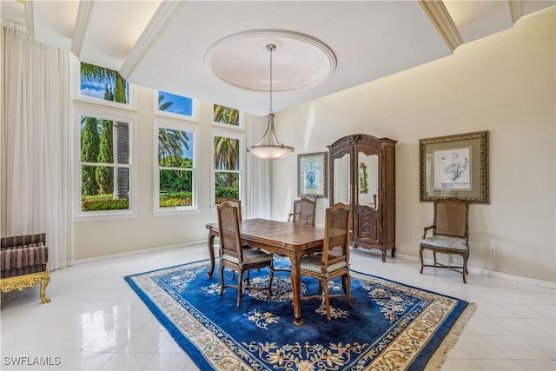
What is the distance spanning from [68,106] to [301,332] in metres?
4.55

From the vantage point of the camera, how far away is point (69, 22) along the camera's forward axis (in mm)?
3086

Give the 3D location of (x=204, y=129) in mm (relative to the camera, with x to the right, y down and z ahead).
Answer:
(-1571, -1209, 5680)

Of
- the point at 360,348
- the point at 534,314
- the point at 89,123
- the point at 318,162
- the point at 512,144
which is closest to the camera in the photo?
the point at 360,348

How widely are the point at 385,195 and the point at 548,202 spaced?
192cm

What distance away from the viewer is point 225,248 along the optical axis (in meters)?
3.08

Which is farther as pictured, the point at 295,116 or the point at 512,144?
the point at 295,116

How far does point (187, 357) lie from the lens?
196 centimetres

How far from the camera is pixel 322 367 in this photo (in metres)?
1.85

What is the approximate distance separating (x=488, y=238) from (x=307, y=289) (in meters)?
2.66

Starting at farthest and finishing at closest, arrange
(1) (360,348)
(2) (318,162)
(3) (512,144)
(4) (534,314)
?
(2) (318,162) → (3) (512,144) → (4) (534,314) → (1) (360,348)

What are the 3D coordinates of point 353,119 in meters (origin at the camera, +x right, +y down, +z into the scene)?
(1.48, -1.30, 5.21)

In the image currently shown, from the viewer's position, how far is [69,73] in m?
4.04

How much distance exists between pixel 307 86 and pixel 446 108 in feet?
6.99

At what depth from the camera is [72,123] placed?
4125mm

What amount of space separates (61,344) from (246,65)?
3511 millimetres

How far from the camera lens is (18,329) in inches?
91.7

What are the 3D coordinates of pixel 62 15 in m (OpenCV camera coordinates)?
(-2.42, -1.91, 2.97)

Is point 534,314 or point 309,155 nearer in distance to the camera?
point 534,314

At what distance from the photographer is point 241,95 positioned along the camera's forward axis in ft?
14.8

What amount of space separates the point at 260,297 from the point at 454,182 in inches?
129

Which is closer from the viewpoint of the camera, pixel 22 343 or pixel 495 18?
pixel 22 343

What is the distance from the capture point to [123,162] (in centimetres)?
470
